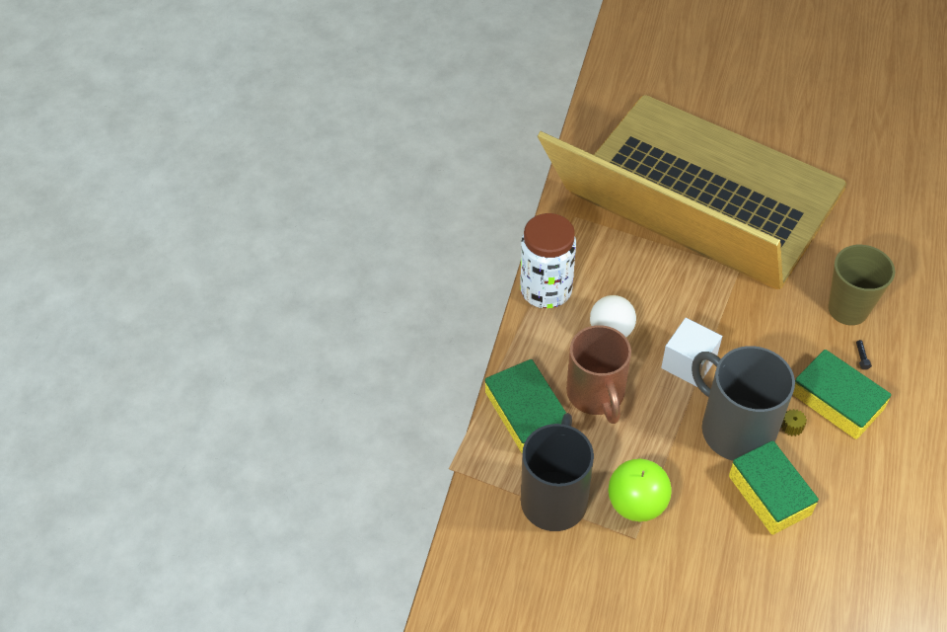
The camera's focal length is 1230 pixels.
1. the depth at the jar at x=547, y=261 (meters)?
1.48
2. Need depth of the mug at x=598, y=357 from the camera. Report lengths in meters.
1.49
3. Determine whether the spot at x=797, y=251 or the spot at x=219, y=538 is closer to the camera.
spot at x=797, y=251
